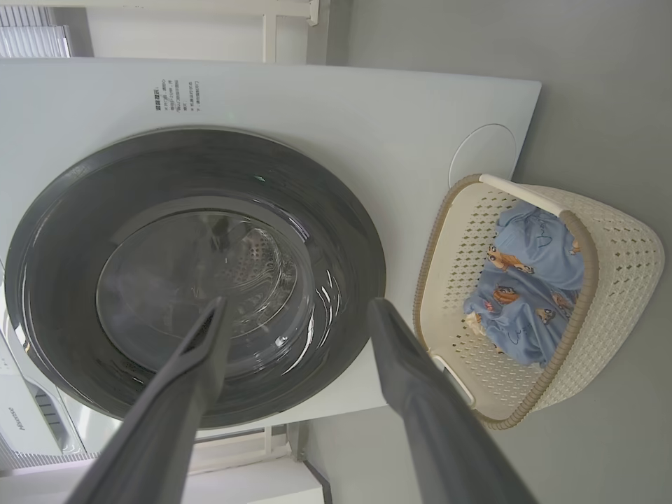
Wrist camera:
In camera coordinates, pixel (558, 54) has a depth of 504 millimetres.
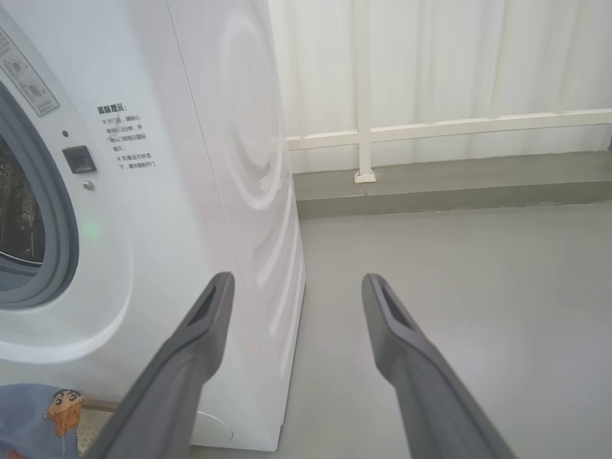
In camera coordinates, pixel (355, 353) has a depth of 631 millimetres.
